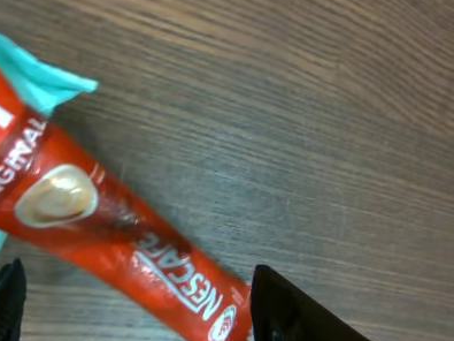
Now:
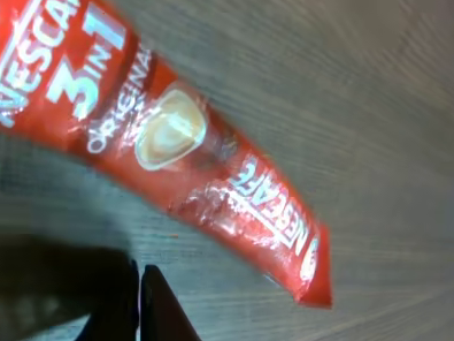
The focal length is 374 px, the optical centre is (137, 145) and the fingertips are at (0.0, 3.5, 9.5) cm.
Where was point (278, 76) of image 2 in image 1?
[315, 137]
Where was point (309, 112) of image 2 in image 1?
[349, 163]
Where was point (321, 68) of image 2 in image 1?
[358, 130]
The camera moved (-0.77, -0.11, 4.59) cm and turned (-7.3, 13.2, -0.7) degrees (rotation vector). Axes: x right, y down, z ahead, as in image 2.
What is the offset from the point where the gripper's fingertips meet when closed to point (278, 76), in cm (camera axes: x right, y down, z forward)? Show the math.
Match in image 1: (315, 137)
Lens distortion: small
With the camera's turn undone = (315, 137) rotated by (7.3, -13.2, 0.7) degrees = (220, 93)
Shift in x = 220 − 278 = -58 px
Pixels from centre = 220 − 137 = 83 px
Depth = (focal length × move right − pixels from centre × move ahead) / shift = (374 × (-0.77) − 83 × 4.59) / (-58) = (-287.98 − 380.97) / (-58) = -668.95 / (-58) = 11.5 cm
Right of the camera = (x − centre x) × depth / focal length = (278 − 137) × 11.5 / 374 = 4.3 cm
Down from the camera = (y − centre y) × depth / focal length = (76 − 145) × 11.5 / 374 = -2.1 cm
Offset = (right, down, depth) − fingertips = (4.3, -2.1, 11.5) − (0.0, 3.5, 9.5) = (4.3, -5.6, 2.0) cm
If I closed now, would that point be between the fingertips? no
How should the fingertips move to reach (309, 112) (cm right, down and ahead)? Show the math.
Match in image 1: (349, 163)
Lens distortion: small
With the camera's turn undone = (349, 163) rotated by (7.3, -13.2, 0.7) degrees = (247, 117)
Shift in x = 247 − 309 = -62 px
Pixels from centre = 247 − 137 = 110 px
Depth = (focal length × move right − pixels from centre × move ahead) / shift = (374 × (-0.77) − 110 × 4.59) / (-62) = (-287.98 − 504.9) / (-62) = -792.88 / (-62) = 12.8 cm
Right of the camera = (x − centre x) × depth / focal length = (309 − 137) × 12.8 / 374 = 5.9 cm
Down from the camera = (y − centre y) × depth / focal length = (112 − 145) × 12.8 / 374 = -1.1 cm
Offset = (right, down, depth) − fingertips = (5.9, -1.1, 12.8) − (0.0, 3.5, 9.5) = (5.9, -4.6, 3.3) cm
If I closed now, would that point be between the fingertips? no
